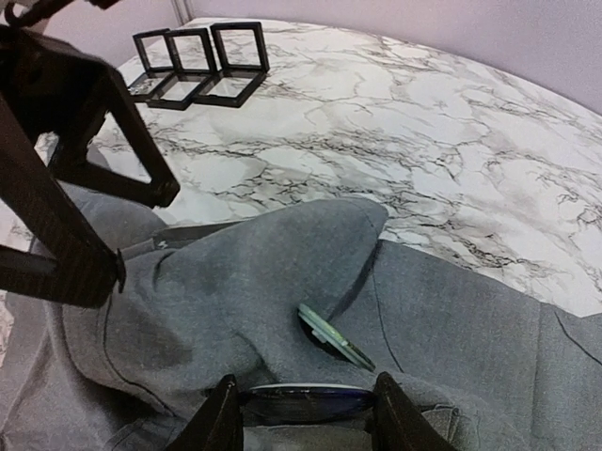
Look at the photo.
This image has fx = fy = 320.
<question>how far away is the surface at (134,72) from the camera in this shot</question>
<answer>448 millimeters</answer>
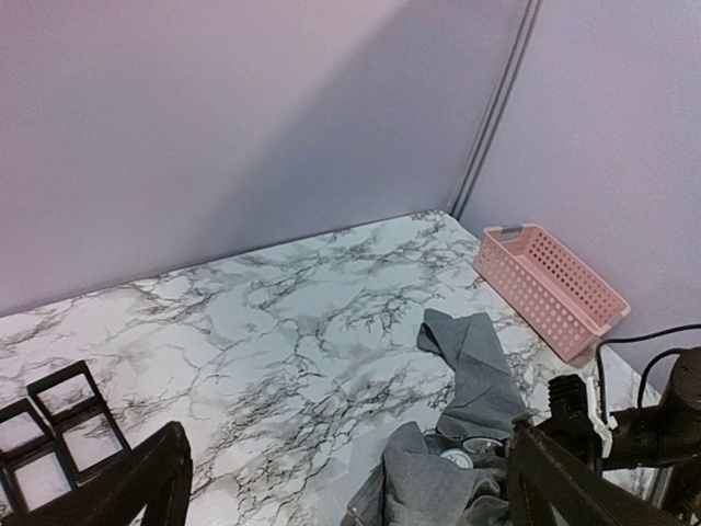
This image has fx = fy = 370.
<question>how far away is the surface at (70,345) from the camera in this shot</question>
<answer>366 millimeters</answer>
